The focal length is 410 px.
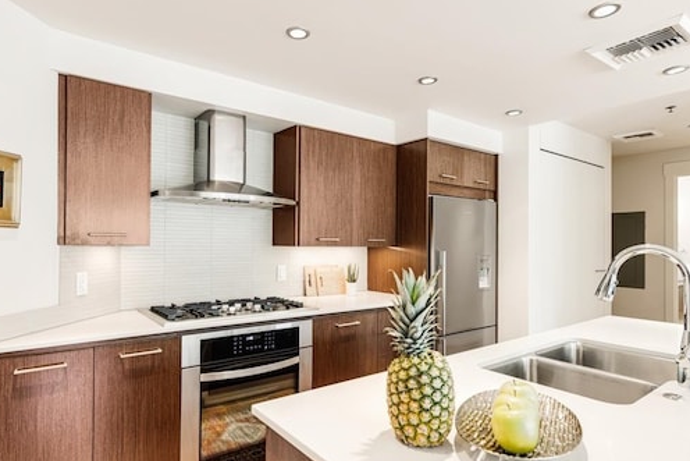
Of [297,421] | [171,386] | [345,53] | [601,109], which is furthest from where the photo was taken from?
[601,109]

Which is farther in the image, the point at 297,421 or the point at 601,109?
the point at 601,109

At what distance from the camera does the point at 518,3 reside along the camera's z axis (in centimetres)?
191

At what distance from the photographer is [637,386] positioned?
5.02ft

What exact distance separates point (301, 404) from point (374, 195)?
2400mm

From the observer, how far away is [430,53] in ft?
7.81

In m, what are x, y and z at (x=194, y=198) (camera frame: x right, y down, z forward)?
(-0.91, -0.19, 2.42)

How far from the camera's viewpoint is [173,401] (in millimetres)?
1985

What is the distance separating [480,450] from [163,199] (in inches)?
88.1

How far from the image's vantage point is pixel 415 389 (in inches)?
35.6

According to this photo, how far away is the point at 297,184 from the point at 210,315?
1.14 meters

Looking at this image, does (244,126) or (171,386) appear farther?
(244,126)

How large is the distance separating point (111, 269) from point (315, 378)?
1.41 meters

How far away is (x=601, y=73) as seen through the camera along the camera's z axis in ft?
8.86

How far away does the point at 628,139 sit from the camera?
458 centimetres

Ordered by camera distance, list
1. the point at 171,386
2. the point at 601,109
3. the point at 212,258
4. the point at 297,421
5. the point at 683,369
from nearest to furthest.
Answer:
1. the point at 297,421
2. the point at 683,369
3. the point at 171,386
4. the point at 212,258
5. the point at 601,109

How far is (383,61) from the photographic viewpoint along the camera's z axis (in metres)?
2.47

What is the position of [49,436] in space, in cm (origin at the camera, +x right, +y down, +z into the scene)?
(-128, 89, 165)

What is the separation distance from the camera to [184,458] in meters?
2.01

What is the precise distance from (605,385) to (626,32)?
1.71m

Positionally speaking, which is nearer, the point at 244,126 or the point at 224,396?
the point at 224,396

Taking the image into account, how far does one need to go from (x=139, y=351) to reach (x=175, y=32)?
5.20ft

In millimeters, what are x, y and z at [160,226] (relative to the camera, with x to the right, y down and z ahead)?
(-1190, -24, 2565)
